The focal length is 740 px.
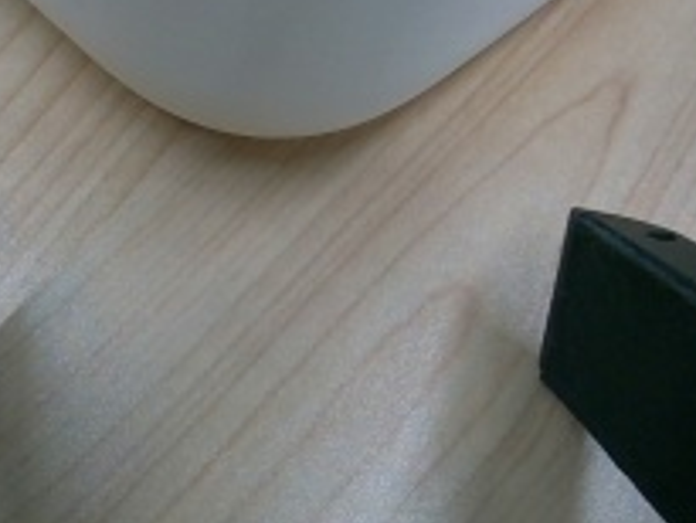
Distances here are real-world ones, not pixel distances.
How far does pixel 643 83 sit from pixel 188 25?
99mm

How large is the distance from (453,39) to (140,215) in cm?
5.6

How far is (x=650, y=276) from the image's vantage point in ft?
0.293

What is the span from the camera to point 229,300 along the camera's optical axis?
0.385 feet

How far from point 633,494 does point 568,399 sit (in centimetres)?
2.1

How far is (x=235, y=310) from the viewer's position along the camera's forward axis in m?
0.117

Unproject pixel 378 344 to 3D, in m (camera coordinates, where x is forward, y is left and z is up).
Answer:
(0.119, -0.004, -0.013)

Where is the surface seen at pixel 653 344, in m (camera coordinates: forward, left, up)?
(0.089, -0.033, -0.009)

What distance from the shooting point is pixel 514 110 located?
143mm

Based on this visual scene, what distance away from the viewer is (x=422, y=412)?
116 mm

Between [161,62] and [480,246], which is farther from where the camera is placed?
[480,246]

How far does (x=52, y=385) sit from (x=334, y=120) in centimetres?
5.7

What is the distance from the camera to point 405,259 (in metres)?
0.126

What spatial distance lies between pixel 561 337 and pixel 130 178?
7.2 centimetres

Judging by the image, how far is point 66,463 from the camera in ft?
0.334

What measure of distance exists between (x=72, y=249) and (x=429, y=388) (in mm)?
61

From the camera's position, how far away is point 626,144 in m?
0.145

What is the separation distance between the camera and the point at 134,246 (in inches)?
4.64

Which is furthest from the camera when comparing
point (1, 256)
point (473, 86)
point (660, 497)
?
point (473, 86)

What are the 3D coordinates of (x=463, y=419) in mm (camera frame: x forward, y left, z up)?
(117, -17, -24)

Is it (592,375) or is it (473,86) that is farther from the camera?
(473,86)

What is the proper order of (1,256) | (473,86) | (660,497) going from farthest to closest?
1. (473,86)
2. (1,256)
3. (660,497)

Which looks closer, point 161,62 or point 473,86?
point 161,62
